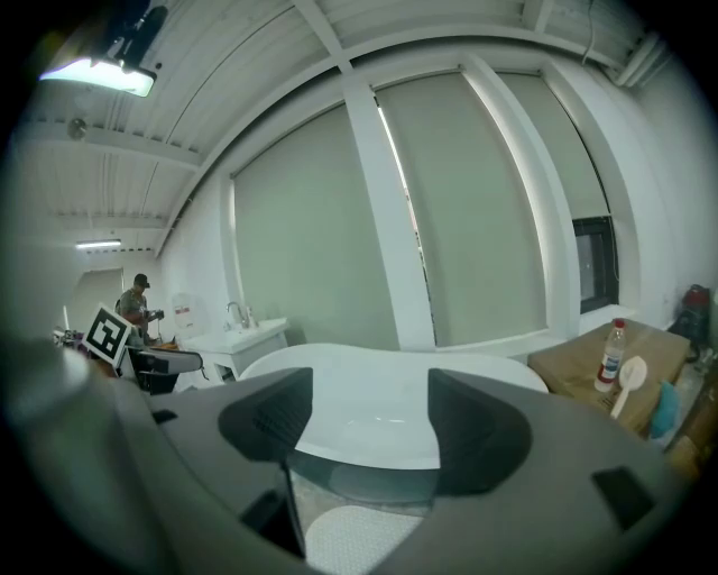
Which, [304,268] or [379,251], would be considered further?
[304,268]

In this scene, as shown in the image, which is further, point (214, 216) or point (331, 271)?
point (214, 216)

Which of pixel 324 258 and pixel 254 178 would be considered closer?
pixel 324 258

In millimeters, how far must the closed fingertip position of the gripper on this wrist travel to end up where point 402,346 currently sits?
933

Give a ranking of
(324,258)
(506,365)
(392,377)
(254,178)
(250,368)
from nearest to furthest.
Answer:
(506,365) → (250,368) → (392,377) → (324,258) → (254,178)

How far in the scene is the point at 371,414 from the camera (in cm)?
84.9

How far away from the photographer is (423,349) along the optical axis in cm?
91.8

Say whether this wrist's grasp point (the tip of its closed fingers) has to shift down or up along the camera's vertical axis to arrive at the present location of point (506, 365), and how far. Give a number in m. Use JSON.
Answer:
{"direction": "down", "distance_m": 0.301}

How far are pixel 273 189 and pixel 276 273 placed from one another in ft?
2.594

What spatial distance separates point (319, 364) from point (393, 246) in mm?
842

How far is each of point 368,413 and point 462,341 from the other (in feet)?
2.447

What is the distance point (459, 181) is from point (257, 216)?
68.08 inches

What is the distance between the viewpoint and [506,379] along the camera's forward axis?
1.783 ft

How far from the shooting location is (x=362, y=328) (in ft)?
3.865

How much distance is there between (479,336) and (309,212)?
1510 mm

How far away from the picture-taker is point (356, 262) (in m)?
1.140

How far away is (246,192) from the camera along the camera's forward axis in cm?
146.4

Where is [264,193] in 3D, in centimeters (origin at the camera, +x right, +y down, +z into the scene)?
(-96.5, -89.3, 137.3)

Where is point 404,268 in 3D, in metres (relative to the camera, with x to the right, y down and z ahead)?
(0.221, -0.096, 0.913)

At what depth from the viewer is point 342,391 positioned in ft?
3.022

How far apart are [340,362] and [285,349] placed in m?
0.354

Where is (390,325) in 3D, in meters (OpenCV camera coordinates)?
(0.178, 0.260, 1.109)

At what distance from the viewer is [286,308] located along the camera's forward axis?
140.0 centimetres

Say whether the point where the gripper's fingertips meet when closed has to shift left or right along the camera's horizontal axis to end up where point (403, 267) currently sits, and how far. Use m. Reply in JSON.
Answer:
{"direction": "right", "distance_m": 0.221}

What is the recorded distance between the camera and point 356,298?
3.837ft

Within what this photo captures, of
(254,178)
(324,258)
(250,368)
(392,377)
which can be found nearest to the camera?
(250,368)

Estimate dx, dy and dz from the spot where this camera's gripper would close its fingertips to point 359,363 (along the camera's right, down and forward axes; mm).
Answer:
(-22, 411, 860)
